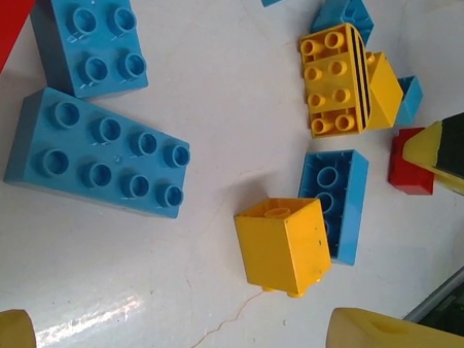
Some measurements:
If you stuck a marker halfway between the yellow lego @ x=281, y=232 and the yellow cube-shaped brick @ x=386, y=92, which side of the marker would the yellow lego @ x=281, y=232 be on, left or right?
left
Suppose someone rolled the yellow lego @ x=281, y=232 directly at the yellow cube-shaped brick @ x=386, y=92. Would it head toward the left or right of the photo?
right
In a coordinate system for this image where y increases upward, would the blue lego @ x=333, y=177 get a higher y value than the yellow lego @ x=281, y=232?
yes
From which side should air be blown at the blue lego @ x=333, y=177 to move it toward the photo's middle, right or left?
right
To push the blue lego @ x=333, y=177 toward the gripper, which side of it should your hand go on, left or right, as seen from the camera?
right
